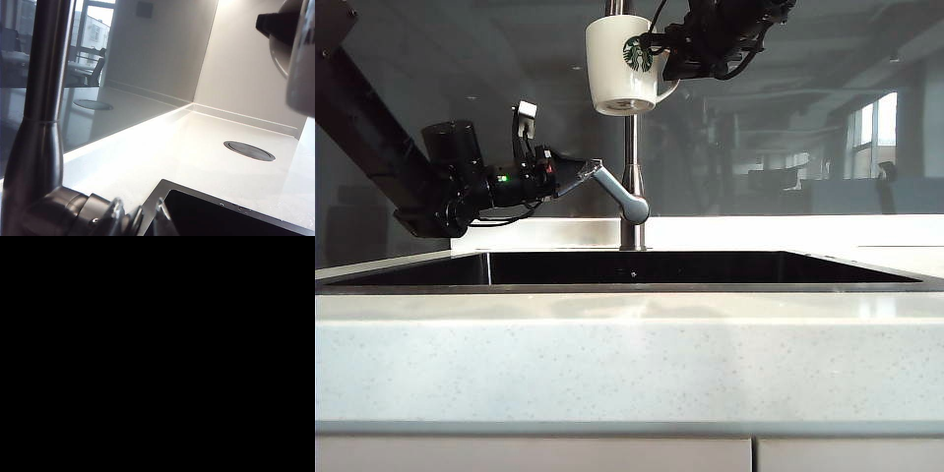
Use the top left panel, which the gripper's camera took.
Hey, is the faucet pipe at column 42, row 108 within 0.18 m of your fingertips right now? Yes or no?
Yes.
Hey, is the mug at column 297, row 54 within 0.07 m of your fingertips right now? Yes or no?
No.
